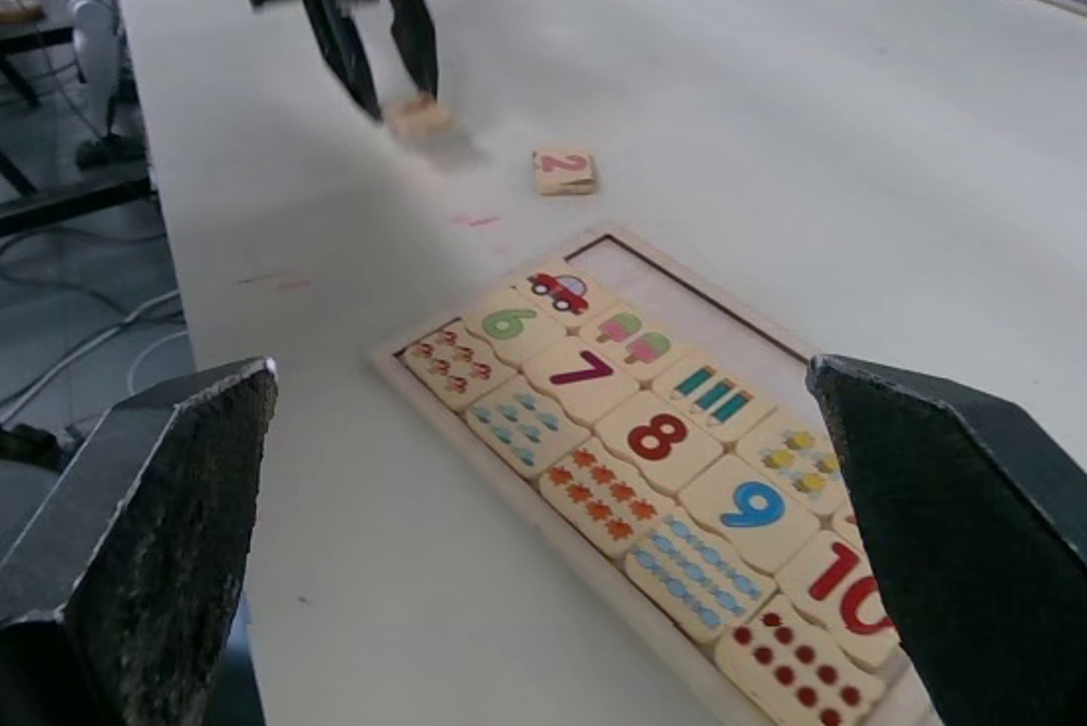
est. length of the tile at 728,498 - 3.4 cm
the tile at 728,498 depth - 23.7 cm
